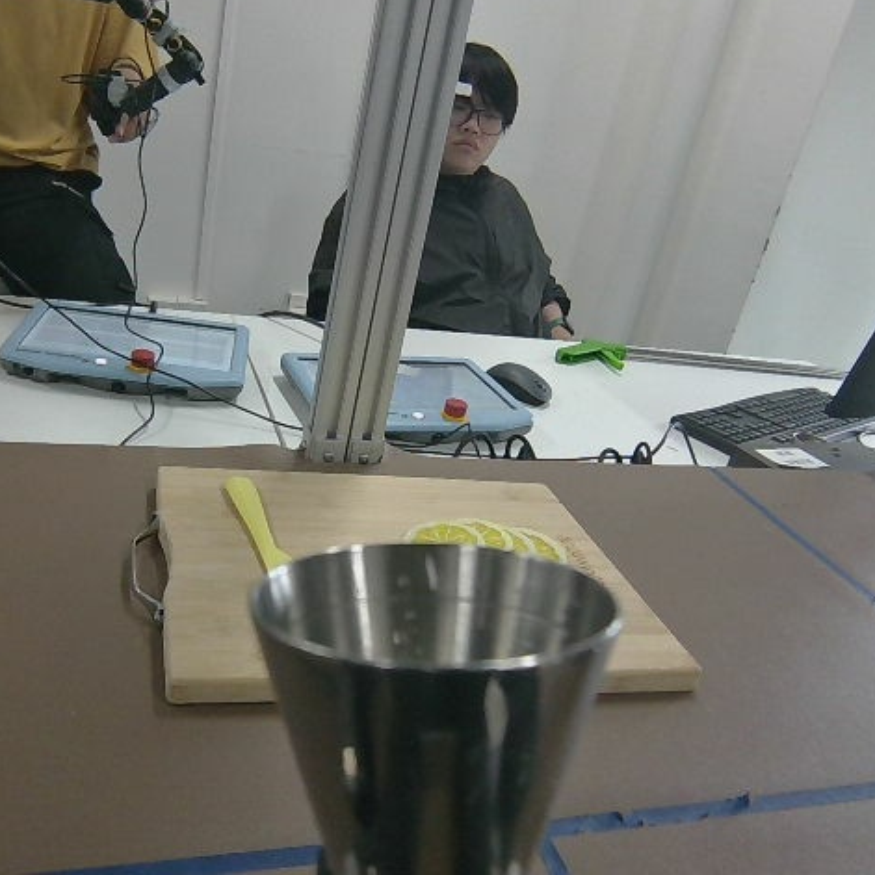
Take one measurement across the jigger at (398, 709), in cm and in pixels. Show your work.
Physical size: about 5.0 cm
Opposite edges: (281, 709), (587, 709)
Size in the image = 587 - 281 = 306 px
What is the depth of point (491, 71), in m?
1.677
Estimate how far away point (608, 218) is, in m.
2.828
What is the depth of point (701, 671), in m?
0.542
